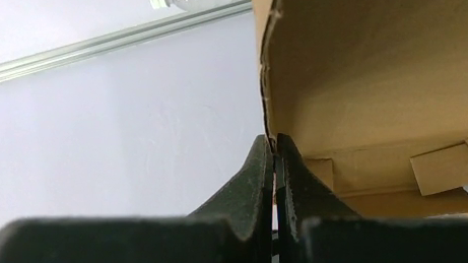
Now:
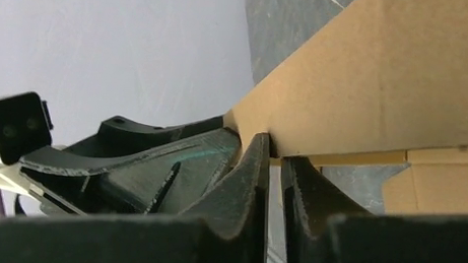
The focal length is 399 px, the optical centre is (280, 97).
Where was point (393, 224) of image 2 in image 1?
on the gripper
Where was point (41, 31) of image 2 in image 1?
[140, 164]
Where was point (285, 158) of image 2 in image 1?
on the gripper
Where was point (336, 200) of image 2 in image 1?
on the gripper
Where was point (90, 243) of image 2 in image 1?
on the gripper
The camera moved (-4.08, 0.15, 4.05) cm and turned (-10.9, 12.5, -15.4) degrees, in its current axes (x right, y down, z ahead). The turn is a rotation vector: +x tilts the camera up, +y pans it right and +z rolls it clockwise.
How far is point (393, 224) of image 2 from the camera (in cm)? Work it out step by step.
Match in image 1: it moves with the camera, so can't triangulate
Estimated depth ≈ 3.4 cm
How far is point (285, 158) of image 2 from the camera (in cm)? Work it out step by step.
Match in image 1: it moves with the camera, so can't triangulate
Estimated depth ≈ 12.2 cm
